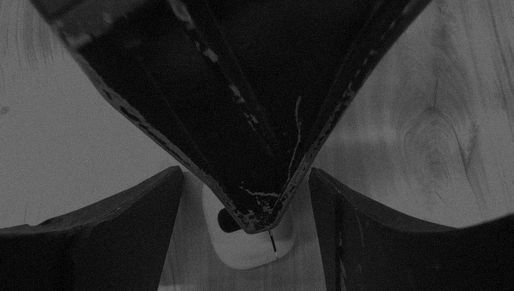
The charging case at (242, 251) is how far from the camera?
The depth is 5.0 inches.
